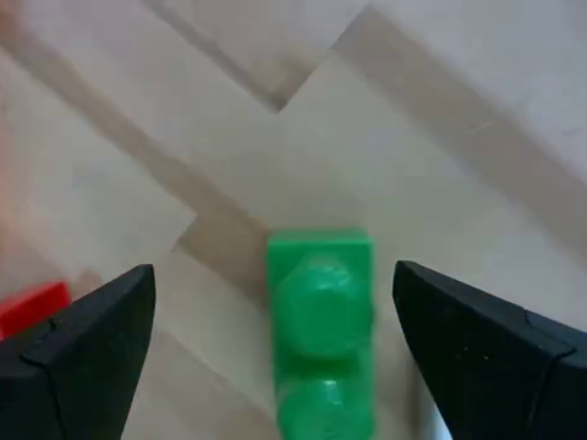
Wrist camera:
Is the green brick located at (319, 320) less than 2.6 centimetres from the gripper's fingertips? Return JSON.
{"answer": true}
